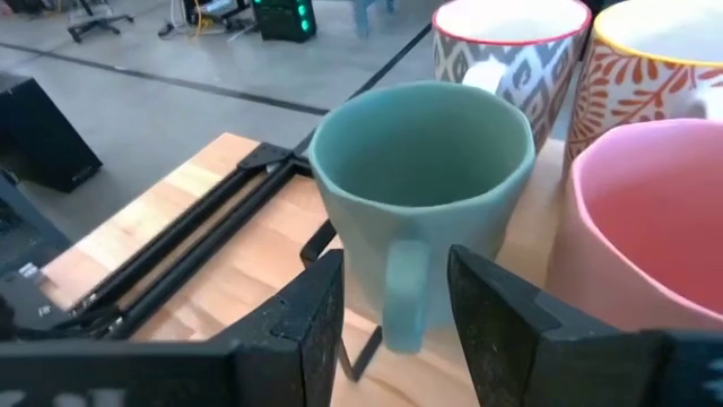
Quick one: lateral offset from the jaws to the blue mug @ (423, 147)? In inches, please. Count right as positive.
0.7
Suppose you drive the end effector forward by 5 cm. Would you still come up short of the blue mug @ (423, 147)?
yes
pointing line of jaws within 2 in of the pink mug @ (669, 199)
no
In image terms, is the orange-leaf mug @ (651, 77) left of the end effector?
no
